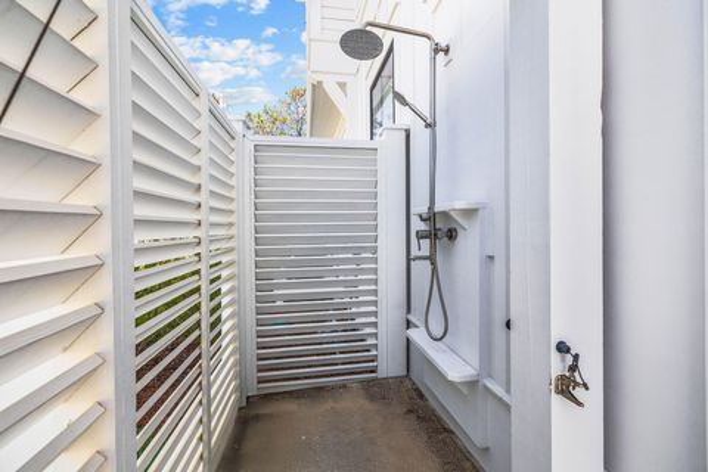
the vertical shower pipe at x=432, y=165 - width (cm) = 2.9
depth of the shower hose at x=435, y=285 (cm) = 219.0
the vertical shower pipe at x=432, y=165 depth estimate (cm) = 207.3
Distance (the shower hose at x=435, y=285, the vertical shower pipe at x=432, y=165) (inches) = 24.3
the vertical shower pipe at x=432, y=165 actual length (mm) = 1527
